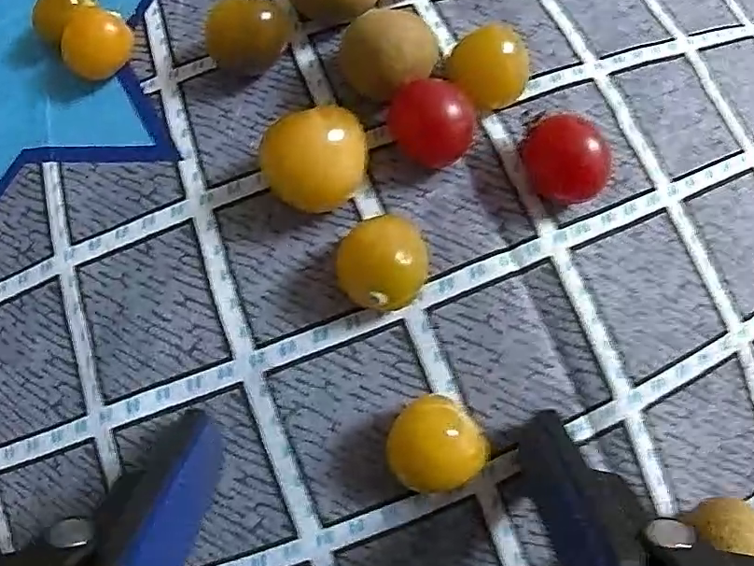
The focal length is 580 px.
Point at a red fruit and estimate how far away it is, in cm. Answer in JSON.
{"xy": [563, 151], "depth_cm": 12.6}
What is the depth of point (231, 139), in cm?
14.4
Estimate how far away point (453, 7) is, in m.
0.158
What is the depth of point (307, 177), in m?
0.122
